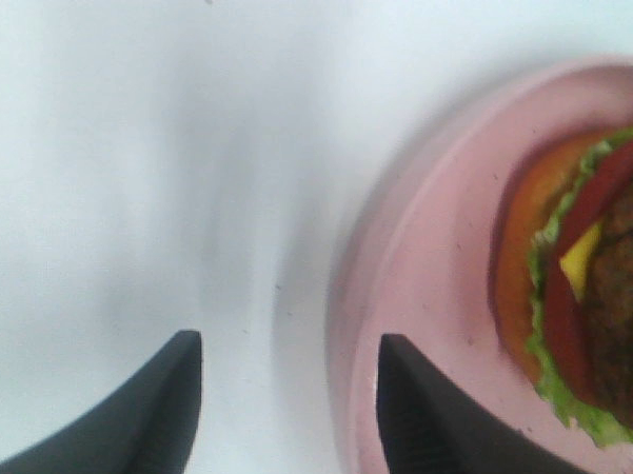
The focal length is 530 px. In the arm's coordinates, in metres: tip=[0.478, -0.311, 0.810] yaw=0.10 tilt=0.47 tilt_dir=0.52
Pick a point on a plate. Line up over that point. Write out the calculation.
Plate: at (422, 317)
Where the gripper would land: (229, 311)
Gap right in the picture ≈ 0.067 m
Gap up in the picture ≈ -0.008 m
Picture right, in the arm's axes = (cos(yaw), sin(yaw)) = (cos(0.10), sin(0.10)) = (0.995, 0.100)
Picture up, in the arm's axes = (-sin(yaw), cos(yaw)) = (-0.100, 0.995)
Move = gap right * picture right + gap up * picture up = 0.067 * (0.995, 0.100) + (-0.008) * (-0.100, 0.995) = (0.067, -0.001) m
Goal = tip + move = (0.478, -0.311) + (0.067, -0.001) = (0.545, -0.312) m
Length of the move = sqrt(0.067^2 + (-0.001)^2) = 0.067 m
Lined up already (within 0.02 m)? 0.067 >= 0.02, so no
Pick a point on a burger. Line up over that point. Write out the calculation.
Burger: at (580, 296)
Where the gripper would land: (229, 311)
Gap right in the picture ≈ 0.097 m
Gap up in the picture ≈ 0.005 m
Picture right, in the arm's axes = (cos(yaw), sin(yaw)) = (cos(0.10), sin(0.10)) = (0.995, 0.100)
Picture up, in the arm's axes = (-sin(yaw), cos(yaw)) = (-0.100, 0.995)
Move = gap right * picture right + gap up * picture up = 0.097 * (0.995, 0.100) + 0.005 * (-0.100, 0.995) = (0.096, 0.015) m
Goal = tip + move = (0.478, -0.311) + (0.096, 0.015) = (0.574, -0.296) m
Length of the move = sqrt(0.096^2 + 0.015^2) = 0.097 m
Lined up already (within 0.02 m)? 0.097 >= 0.02, so no
